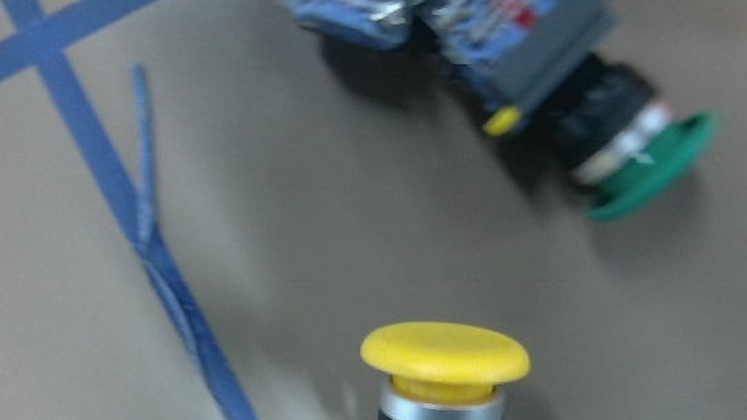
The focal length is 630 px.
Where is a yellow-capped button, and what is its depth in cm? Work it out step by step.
Location: (438, 363)
Endpoints: (362, 356), (527, 371)
Size in pixels = sqrt((527 - 362)^2 + (371 - 356)^2) = 166 px
True size ≈ 3.9 cm
Distance from the camera = focal length * true size / size in pixels = 630 * 3.9 / 166 = 14.8 cm
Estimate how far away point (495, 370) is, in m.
0.144
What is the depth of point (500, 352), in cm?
15.0
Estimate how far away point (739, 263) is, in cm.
19.9
